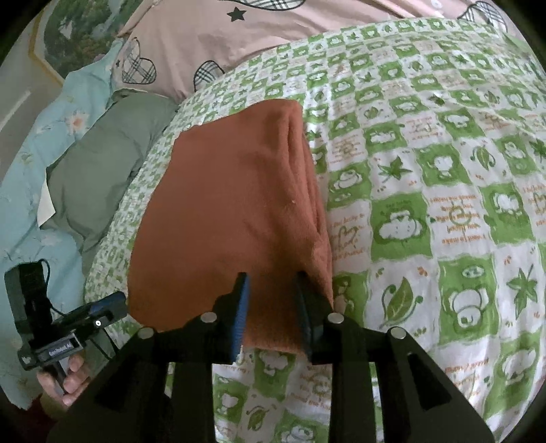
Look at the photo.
What's the camera depth reading for the surface at (408, 189)?
About 12.0 cm.
From the camera, how far is the surface at (280, 344)?
About 10.8 cm.
How far from the camera would you say the surface at (176, 151) is?
About 31.4 cm.
The surface at (93, 280) is further than the surface at (429, 153) by how much?
About 24.5 cm.
Who's closer to the camera, the surface at (435, 166) or the surface at (136, 323)?
The surface at (435, 166).
